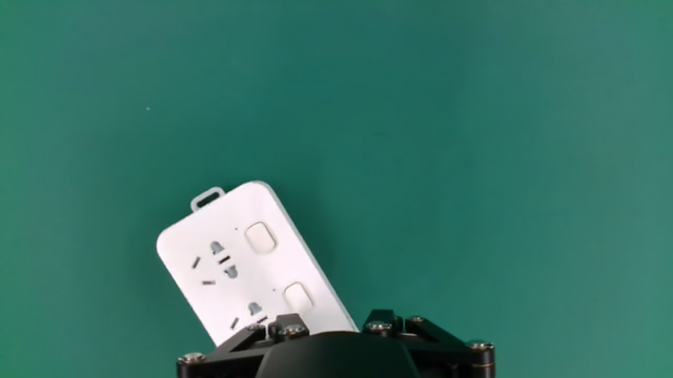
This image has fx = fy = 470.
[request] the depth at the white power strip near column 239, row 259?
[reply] about 10.9 inches
